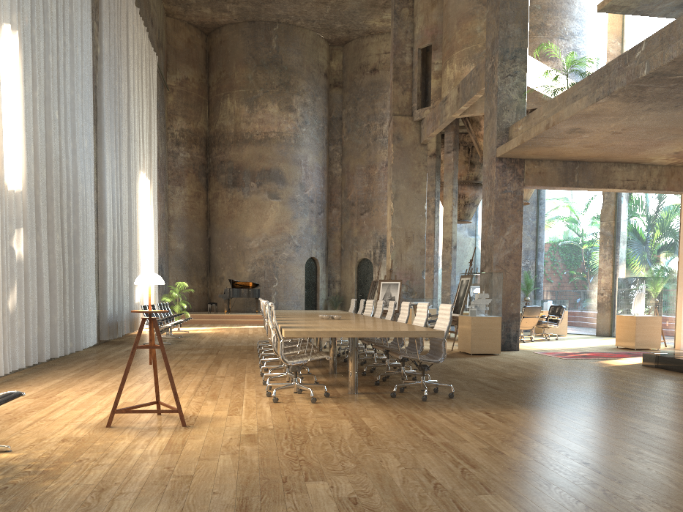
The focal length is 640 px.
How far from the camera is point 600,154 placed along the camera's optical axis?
41.6 ft

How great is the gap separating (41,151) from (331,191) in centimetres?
1889

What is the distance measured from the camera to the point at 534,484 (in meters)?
3.66

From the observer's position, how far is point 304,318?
932 centimetres

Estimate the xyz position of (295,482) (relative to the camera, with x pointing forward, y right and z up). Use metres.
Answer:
(3.69, -0.27, -1.34)

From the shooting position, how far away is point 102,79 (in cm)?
1407

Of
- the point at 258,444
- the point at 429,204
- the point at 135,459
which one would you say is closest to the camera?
the point at 135,459

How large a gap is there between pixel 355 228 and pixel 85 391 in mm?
20612

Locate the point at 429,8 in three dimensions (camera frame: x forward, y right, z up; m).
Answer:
(19.74, 2.56, 7.11)

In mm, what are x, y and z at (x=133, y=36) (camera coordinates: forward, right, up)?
(17578, -5354, 5577)

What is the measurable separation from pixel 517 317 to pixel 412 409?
7428 mm

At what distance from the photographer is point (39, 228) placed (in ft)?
30.8

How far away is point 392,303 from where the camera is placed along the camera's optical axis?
31.8 feet

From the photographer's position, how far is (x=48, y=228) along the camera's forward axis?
9.97 m

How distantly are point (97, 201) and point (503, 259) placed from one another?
8.50m

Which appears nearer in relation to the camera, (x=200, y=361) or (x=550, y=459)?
(x=550, y=459)

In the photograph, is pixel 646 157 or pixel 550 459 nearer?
pixel 550 459

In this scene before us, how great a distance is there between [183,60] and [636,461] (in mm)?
25148

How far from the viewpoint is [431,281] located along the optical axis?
2094 cm

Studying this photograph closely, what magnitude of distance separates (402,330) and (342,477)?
2.69 meters

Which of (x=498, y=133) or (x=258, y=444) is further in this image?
(x=498, y=133)

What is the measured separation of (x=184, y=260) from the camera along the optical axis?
2580 centimetres

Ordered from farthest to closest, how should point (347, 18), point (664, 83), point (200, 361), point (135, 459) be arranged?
point (347, 18)
point (200, 361)
point (664, 83)
point (135, 459)
